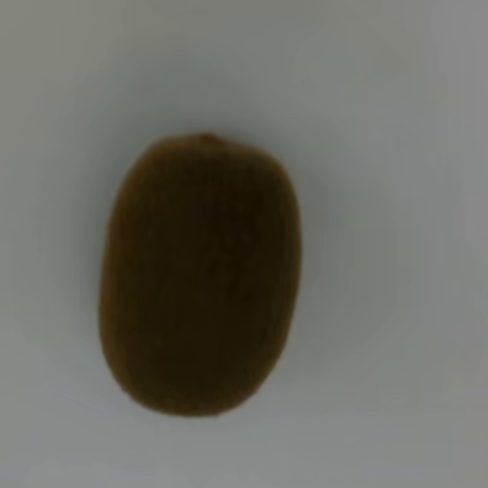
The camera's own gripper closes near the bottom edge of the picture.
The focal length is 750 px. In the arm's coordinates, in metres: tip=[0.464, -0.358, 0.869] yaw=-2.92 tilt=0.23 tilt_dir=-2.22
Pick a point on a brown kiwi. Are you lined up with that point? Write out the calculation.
Brown kiwi: at (201, 271)
Spot straight below the gripper: (132, 323)
Offset right in the image ~ 0.019 m
Offset up in the image ~ 0.014 m
Image right, in the arm's axes = (cos(yaw), sin(yaw)) = (cos(-2.92), sin(-2.92)) = (-0.976, -0.220)
Image up, in the arm's axes = (-sin(yaw), cos(yaw)) = (0.220, -0.976)
Move = offset right * image right + offset up * image up = 0.019 * (-0.976, -0.220) + 0.014 * (0.220, -0.976) = (-0.015, -0.018) m
New position = tip + move = (0.464, -0.358) + (-0.015, -0.018) = (0.449, -0.376) m
Distance to move = sqrt((-0.015)**2 + (-0.018)**2) = 0.023 m
Lined up (within 0.02 m)? 0.023 >= 0.02, so no
